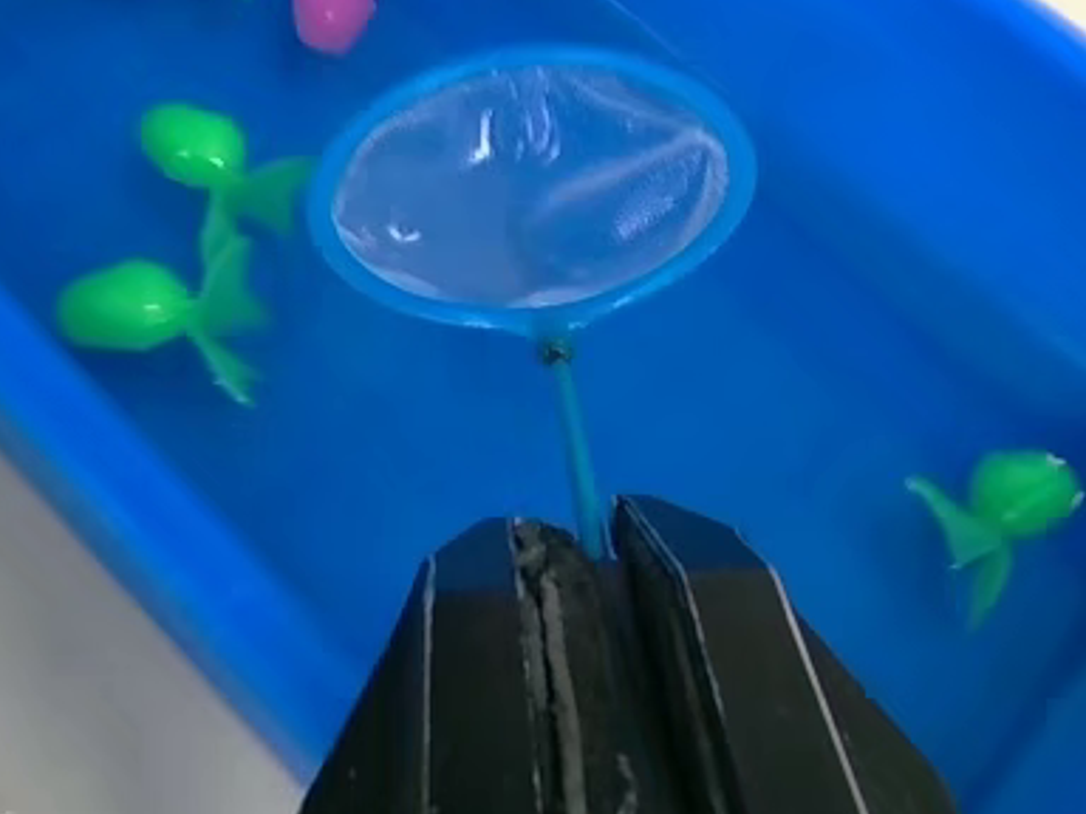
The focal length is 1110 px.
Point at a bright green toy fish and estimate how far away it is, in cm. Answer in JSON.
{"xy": [1022, 493], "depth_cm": 21.8}
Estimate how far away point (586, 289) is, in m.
0.178
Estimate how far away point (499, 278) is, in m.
0.180
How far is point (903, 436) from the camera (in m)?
0.238
